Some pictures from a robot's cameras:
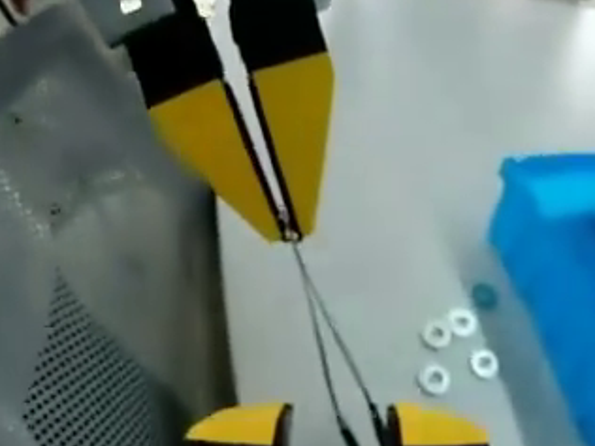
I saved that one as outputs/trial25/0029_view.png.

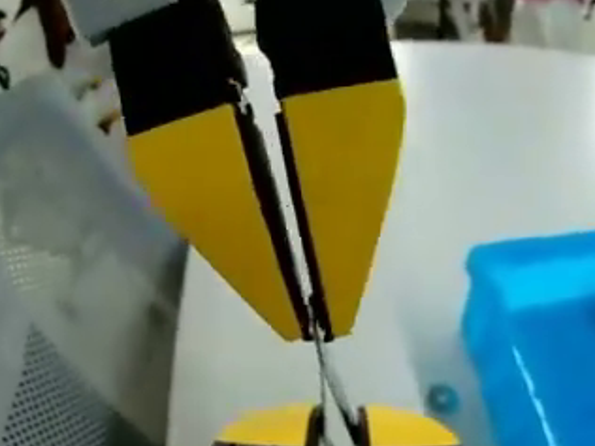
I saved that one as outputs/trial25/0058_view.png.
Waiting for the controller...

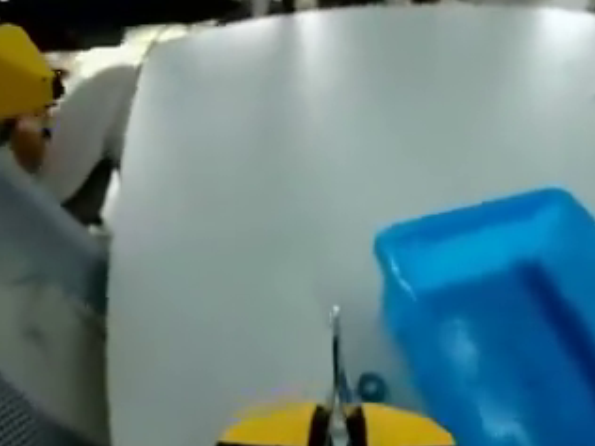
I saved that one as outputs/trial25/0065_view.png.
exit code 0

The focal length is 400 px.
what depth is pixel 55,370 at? ~0.193 m
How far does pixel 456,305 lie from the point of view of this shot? ~0.205 m
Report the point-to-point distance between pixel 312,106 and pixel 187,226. ~0.189 m
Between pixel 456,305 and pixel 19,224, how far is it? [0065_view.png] ~0.266 m
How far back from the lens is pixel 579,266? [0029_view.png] ~0.202 m
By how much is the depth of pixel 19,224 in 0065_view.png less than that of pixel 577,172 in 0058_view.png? 0.109 m
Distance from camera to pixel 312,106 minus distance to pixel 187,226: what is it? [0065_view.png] ~0.114 m
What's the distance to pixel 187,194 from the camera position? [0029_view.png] ~0.261 m
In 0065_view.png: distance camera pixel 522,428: ~0.149 m
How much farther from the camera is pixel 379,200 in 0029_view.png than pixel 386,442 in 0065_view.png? 0.175 m
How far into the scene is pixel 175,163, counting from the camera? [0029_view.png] ~0.260 m
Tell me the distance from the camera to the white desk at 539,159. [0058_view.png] ~0.339 m
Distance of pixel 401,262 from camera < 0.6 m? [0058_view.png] yes
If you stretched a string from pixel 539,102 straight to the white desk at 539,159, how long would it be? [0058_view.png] ~0.174 m
